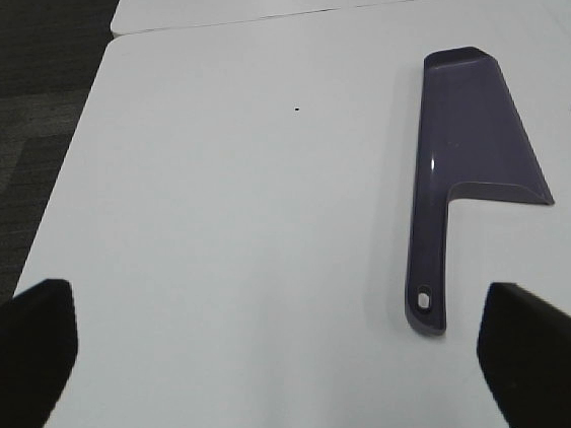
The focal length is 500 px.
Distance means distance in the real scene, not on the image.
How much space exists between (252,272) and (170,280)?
69 mm

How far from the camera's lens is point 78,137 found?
553mm

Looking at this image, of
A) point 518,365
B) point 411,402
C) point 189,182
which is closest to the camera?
point 518,365

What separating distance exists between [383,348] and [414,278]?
2.35 inches

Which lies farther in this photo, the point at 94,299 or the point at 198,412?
the point at 94,299

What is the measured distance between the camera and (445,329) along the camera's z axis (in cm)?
37.0

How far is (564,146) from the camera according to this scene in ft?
1.55

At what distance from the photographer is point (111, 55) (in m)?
0.65

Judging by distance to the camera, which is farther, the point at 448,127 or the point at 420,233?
the point at 448,127

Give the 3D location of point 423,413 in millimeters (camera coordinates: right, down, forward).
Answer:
(91, 132, 344)

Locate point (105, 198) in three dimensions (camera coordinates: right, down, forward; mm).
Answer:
(-177, -16, 493)

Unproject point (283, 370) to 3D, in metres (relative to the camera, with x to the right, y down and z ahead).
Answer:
(-0.002, 0.113, 0.371)

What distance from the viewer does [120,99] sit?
587mm

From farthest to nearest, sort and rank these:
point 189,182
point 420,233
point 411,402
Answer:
point 189,182 > point 420,233 > point 411,402

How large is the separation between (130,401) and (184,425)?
45 millimetres

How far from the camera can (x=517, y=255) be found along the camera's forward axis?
0.41 m

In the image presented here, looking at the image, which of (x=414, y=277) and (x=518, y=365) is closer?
(x=518, y=365)

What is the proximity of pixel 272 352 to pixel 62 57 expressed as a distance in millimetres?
2004

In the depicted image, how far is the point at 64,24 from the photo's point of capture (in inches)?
85.34

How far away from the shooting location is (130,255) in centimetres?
44.8

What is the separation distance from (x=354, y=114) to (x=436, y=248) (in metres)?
0.19

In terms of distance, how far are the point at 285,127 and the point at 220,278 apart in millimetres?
189

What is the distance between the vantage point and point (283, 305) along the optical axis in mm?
402
